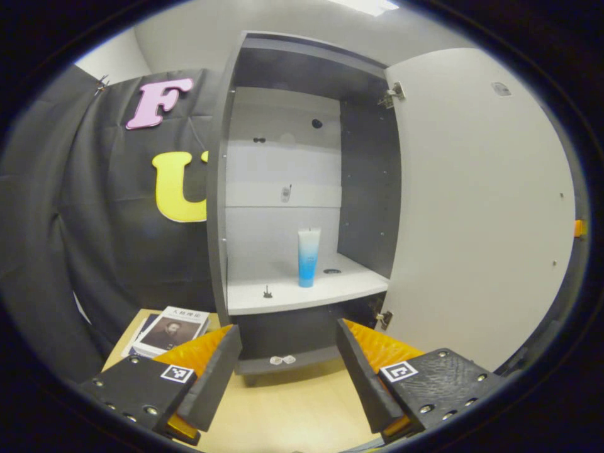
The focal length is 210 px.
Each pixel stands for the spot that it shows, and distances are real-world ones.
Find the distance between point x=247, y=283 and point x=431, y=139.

It's about 51.8 centimetres.

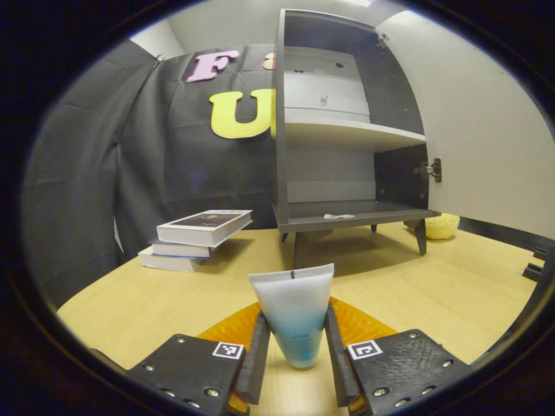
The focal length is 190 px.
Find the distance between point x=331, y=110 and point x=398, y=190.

It's about 41.2 centimetres.

